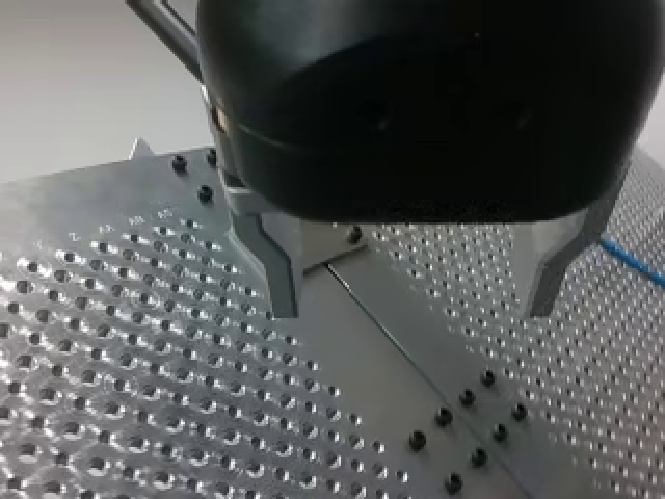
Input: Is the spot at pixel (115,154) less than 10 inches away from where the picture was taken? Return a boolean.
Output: False
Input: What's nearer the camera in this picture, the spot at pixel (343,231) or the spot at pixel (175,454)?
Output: The spot at pixel (175,454).
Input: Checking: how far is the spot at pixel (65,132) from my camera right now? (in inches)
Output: 17.4 inches.
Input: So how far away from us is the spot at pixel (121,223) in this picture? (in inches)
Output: 15.0 inches.
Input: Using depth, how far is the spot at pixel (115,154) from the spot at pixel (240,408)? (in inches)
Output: 8.5 inches.
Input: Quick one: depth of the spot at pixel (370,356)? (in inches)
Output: 15.6 inches.
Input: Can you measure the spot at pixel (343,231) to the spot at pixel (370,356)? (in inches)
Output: 4.3 inches.
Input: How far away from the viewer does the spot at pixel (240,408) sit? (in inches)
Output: 12.9 inches.
